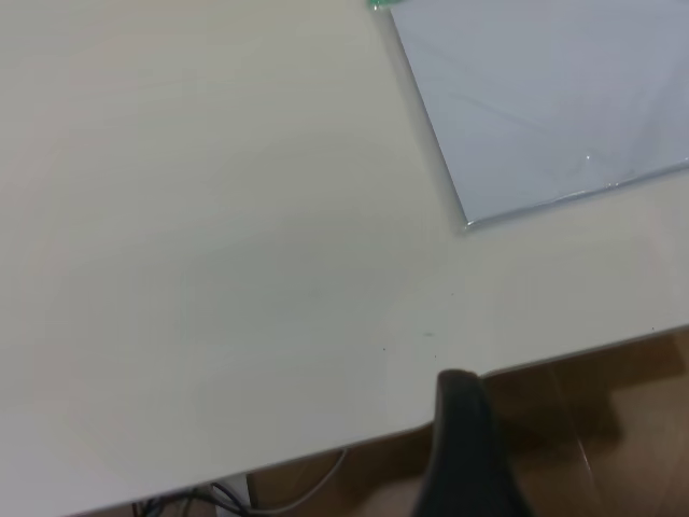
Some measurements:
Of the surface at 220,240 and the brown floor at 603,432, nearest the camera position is the surface at 220,240.
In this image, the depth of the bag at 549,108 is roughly 531mm.
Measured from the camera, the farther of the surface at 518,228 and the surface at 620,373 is the surface at 620,373.
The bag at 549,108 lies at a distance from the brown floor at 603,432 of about 864mm.
